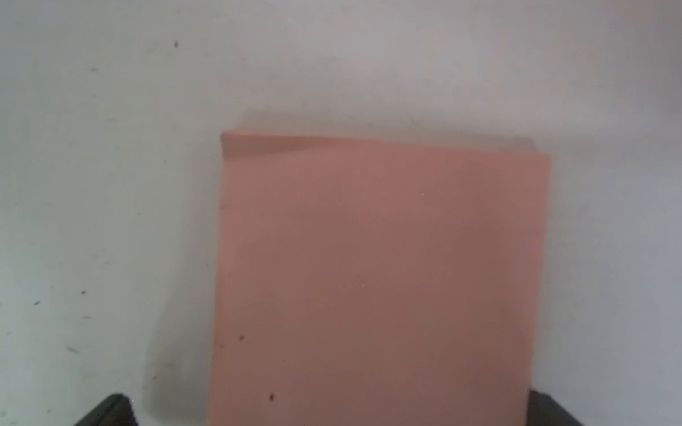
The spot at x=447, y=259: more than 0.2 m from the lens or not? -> no
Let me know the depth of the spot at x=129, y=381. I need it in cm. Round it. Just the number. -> 10
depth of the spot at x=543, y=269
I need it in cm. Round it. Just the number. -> 9
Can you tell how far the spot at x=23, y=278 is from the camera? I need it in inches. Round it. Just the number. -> 4
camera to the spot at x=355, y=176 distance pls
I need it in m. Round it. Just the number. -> 0.09
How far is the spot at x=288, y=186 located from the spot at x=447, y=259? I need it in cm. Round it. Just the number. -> 4
